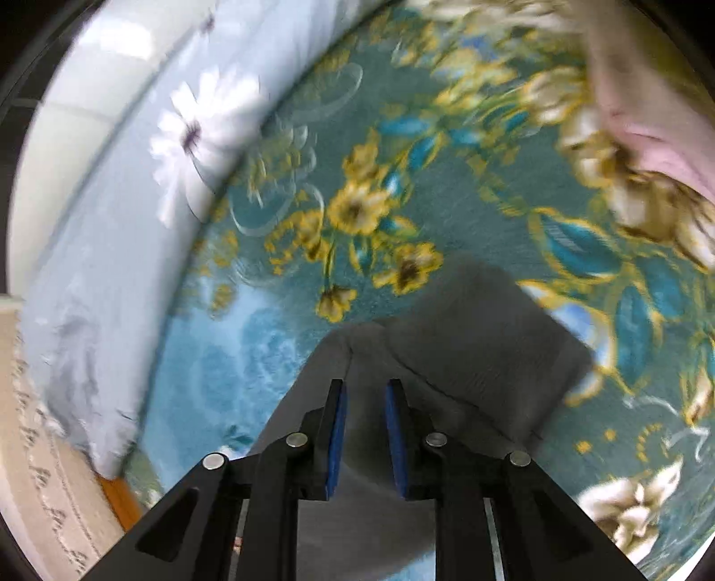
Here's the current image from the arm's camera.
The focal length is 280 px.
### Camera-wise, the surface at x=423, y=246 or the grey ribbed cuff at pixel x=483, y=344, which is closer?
grey ribbed cuff at pixel x=483, y=344

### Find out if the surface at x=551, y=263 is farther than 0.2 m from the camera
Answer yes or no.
No

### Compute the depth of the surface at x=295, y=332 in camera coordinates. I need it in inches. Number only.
8.4

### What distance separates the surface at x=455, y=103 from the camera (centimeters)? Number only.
15.2

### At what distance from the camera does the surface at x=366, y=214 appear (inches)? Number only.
7.3

